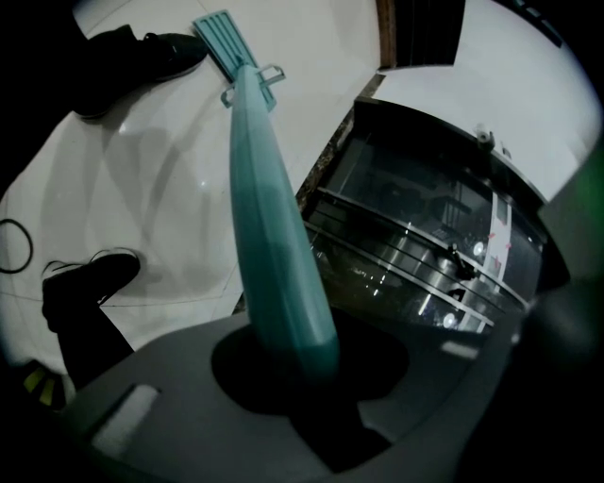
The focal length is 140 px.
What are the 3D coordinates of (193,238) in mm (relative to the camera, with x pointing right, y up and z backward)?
(-343, 5, -381)

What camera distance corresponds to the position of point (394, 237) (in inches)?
28.65

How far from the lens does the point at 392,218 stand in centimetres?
69.7

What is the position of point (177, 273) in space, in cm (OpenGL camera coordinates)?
(-40.2, -10.7, -36.2)

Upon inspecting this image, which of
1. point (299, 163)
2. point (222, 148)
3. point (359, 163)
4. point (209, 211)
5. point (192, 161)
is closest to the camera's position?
point (192, 161)

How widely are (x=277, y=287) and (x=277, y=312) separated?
0.01 meters

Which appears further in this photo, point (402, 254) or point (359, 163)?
point (359, 163)

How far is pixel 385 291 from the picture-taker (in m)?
0.69

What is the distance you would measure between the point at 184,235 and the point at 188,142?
25.4 centimetres

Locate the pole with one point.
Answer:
(275, 236)

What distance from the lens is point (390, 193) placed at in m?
0.77

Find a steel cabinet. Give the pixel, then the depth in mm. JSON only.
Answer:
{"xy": [426, 236], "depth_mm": 620}

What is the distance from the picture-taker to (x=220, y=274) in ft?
1.79

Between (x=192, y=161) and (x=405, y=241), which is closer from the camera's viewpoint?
(x=192, y=161)

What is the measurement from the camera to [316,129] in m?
0.63

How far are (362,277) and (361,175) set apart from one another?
647 mm

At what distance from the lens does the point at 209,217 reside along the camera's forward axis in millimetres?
408

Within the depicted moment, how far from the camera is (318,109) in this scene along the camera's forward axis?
0.56 metres

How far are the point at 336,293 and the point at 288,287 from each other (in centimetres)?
78.4
